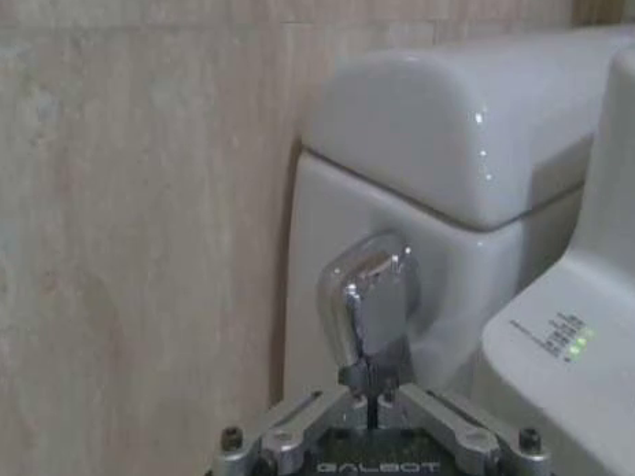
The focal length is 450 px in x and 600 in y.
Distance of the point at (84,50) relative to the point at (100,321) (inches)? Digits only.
5.0
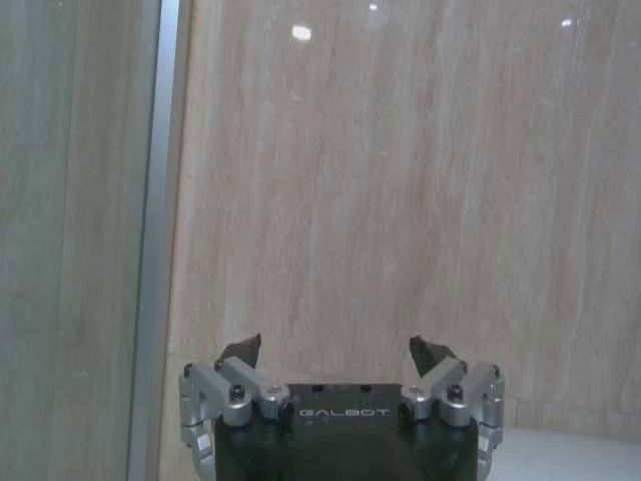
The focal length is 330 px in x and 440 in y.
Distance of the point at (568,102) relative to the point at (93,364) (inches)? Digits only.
29.4
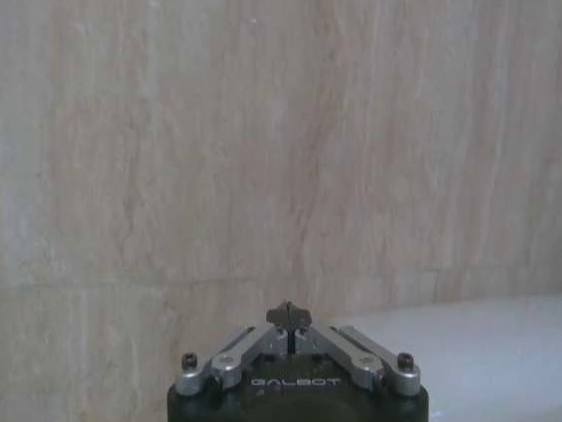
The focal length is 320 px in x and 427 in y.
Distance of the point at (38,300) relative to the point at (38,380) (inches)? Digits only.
2.4
